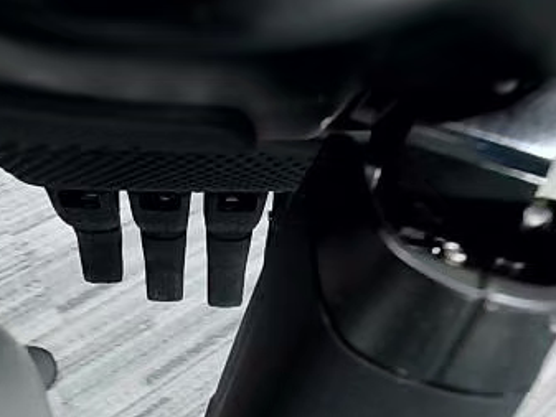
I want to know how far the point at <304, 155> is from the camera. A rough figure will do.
Looks like 8 centimeters.
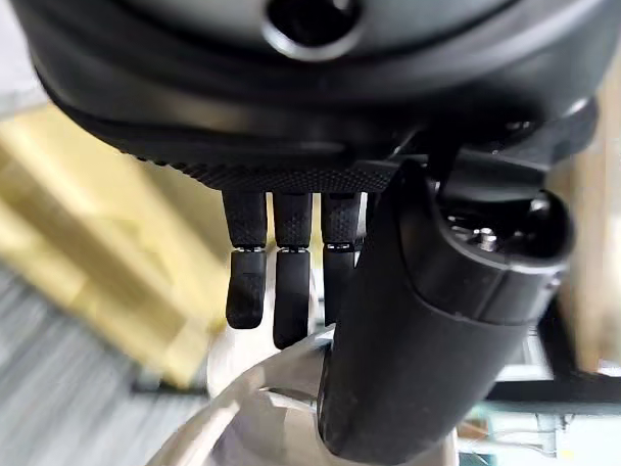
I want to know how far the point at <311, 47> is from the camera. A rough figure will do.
Looks like 4 centimeters.
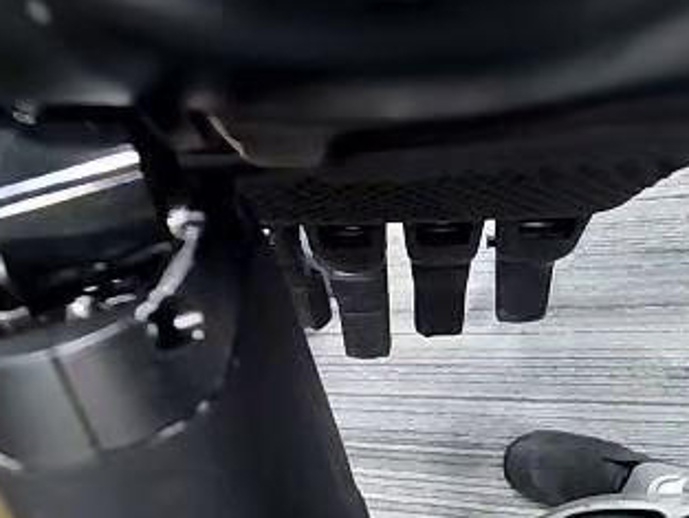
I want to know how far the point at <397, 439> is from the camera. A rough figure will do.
Looks like 58 centimeters.
